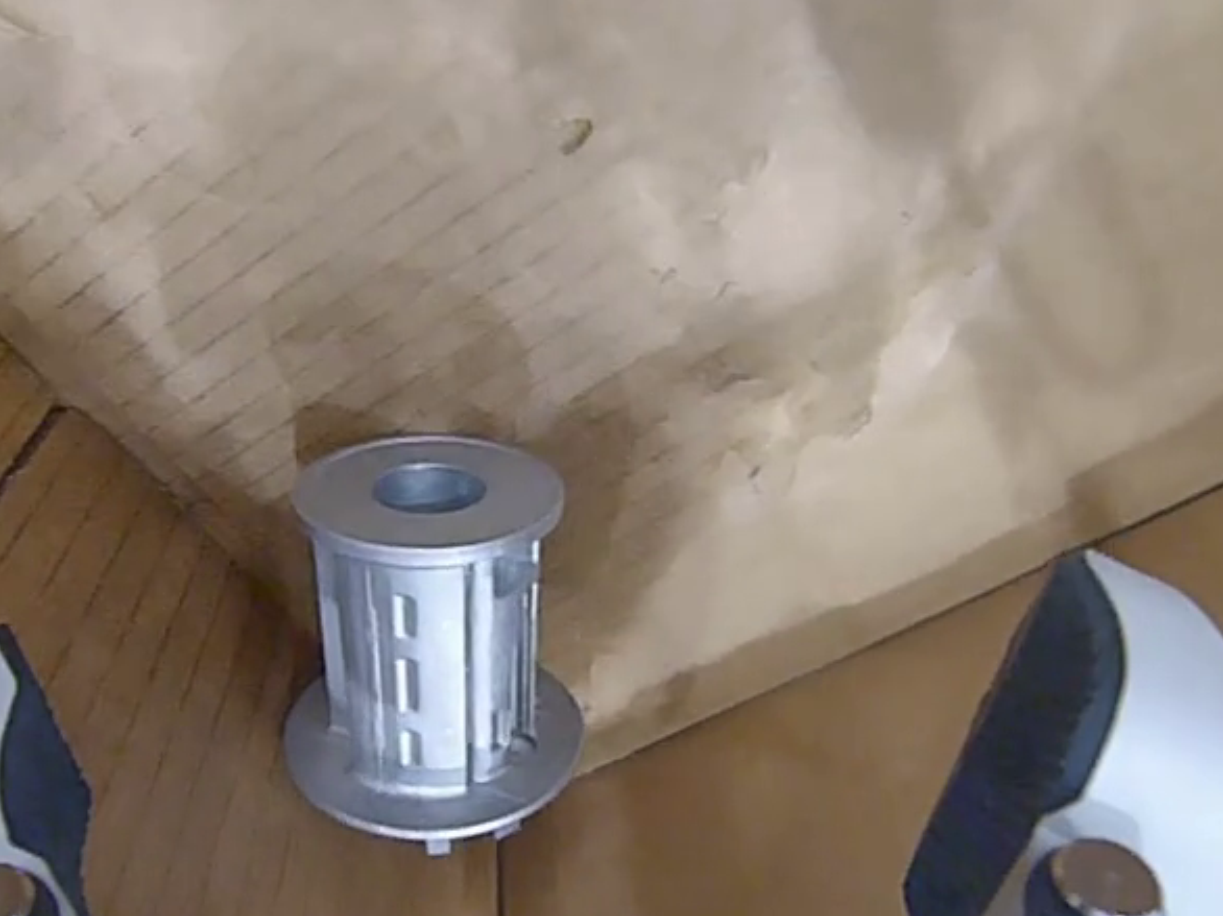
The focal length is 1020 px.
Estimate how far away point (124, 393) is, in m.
0.184
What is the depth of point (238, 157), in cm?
16.1
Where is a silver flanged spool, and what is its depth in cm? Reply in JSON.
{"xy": [435, 729], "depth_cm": 17.4}
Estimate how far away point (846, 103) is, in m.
0.161
